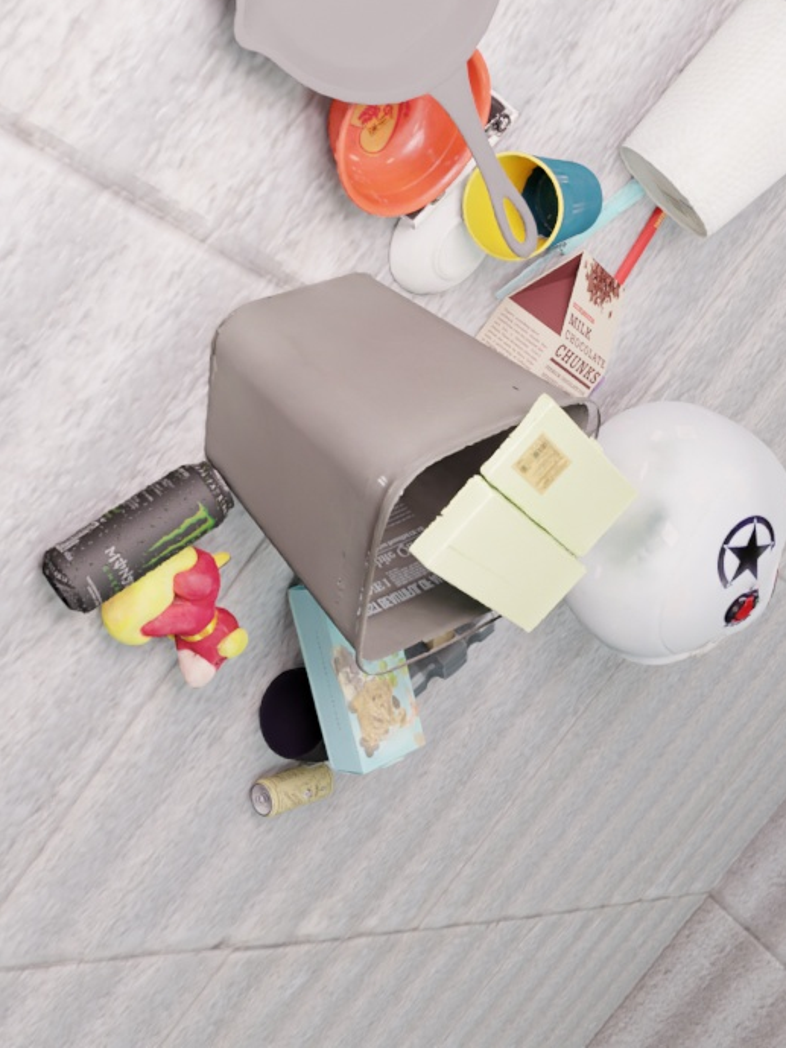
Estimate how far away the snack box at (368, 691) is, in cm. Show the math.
Edge pixels: (300, 584), (346, 773)
Real size ≈ 17.1 cm
Apparent size = √((346 − 300)² + (773 − 584)²) = 195 px
Focal length ≈ 1400 px
Depth = focal length × real size ÷ apparent size = 1400 × 17.1 ÷ 195 = 122.8 cm
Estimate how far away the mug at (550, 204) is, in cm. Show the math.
Edge pixels: (462, 205), (602, 205)
Real size ≈ 10.7 cm
Apparent size = 602 − 462 = 140 px
Depth = focal length × real size ÷ apparent size = 1400 × 10.7 ÷ 140 = 107.0 cm
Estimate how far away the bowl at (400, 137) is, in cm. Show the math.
Edge pixels: (331, 156), (493, 100)
Real size ≈ 11.5 cm
Apparent size = √((493 − 331)² + (156 − 100)²) = 171 px
Depth = focal length × real size ÷ apparent size = 1400 × 11.5 ÷ 171 = 94.2 cm
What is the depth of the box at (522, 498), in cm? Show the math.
Edge pixels: (596, 440), (462, 593)
Real size ≈ 13.8 cm
Apparent size = √((596 − 462)² + (593 − 440)²) = 203 px
Depth = focal length × real size ÷ apparent size = 1400 × 13.8 ÷ 203 = 95.2 cm
